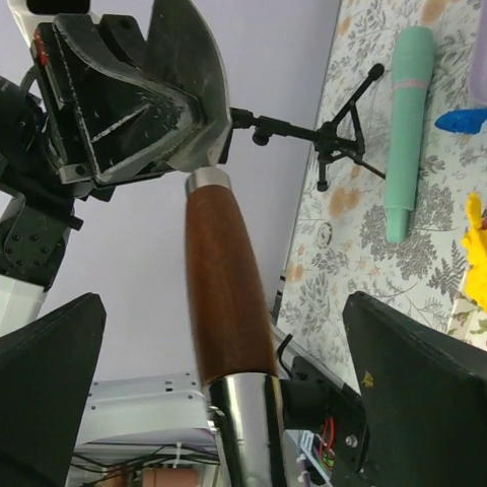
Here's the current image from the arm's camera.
Question: Which direction and how far sideways to align the fingertips with the brown wooden handle at pixel (232, 339) in millimetres?
Answer: right by 3 mm

Question: Guess how far the brown wooden handle at pixel (232, 339) is from the lens. Use millimetres.
Answer: around 122 mm

